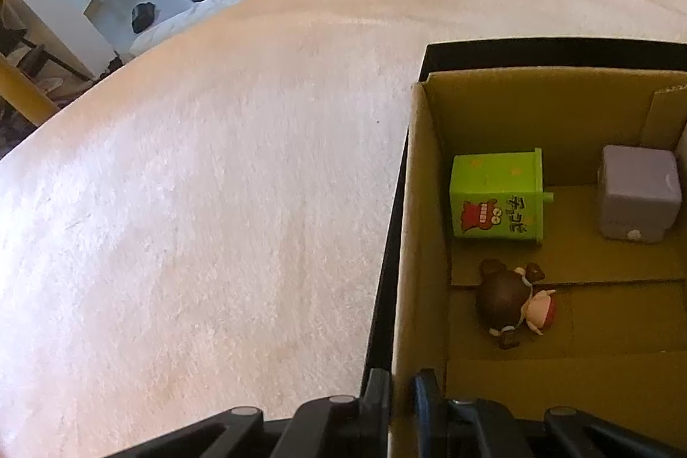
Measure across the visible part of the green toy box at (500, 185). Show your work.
Real size ≈ 4.5 cm
Edge pixels: (498, 153), (504, 238)
Size in the image = √((504 - 498)² + (238 - 153)²) = 85 px
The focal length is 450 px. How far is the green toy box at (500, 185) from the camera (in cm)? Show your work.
Depth = focal length · real size / size in the image = 450 · 4.5 / 85 = 23.8 cm
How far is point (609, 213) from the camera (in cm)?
22.2
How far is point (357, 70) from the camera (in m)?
0.373
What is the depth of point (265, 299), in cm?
29.4
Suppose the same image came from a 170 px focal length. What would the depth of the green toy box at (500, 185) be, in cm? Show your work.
Depth = focal length · real size / size in the image = 170 · 4.5 / 85 = 9.0 cm
